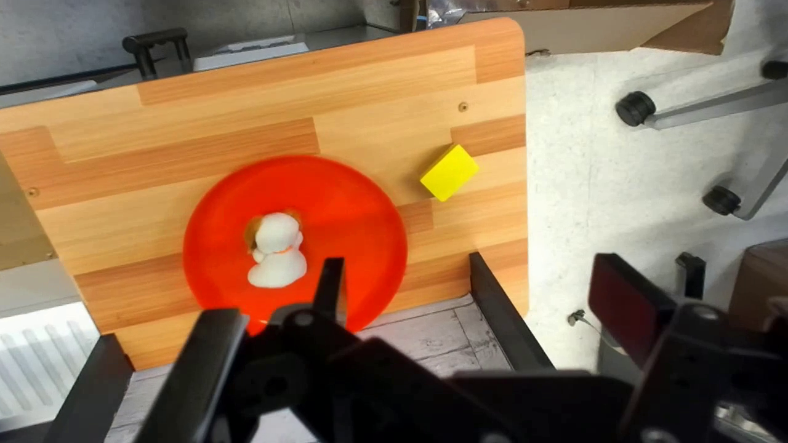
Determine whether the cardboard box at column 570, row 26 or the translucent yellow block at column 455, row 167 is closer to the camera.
translucent yellow block
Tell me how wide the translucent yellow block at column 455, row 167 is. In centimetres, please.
2.9
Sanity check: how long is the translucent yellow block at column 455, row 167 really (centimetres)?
4.2
